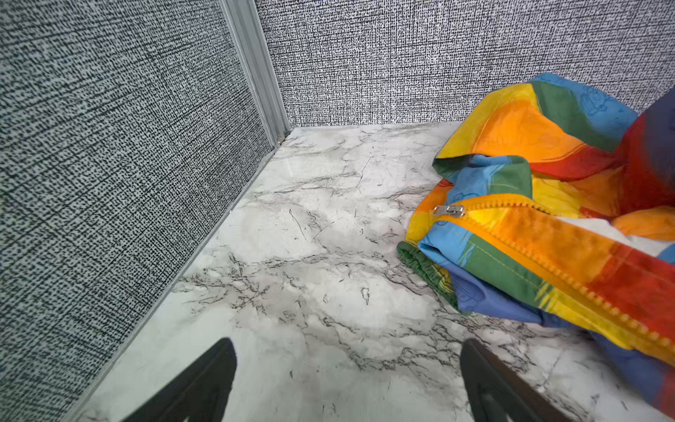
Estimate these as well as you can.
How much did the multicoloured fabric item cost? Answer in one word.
Unknown
how far left-right is the zip near (x=450, y=211) relative to the hand
Round it.
Right: 9 cm
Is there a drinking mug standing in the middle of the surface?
No, there is no mug there.
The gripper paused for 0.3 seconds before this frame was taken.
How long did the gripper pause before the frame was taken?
0.3 seconds
Let me know the depth of the zip near (x=450, y=211). Round it.
19 cm
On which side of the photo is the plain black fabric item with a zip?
Right, but it's multicoloured, not plain black
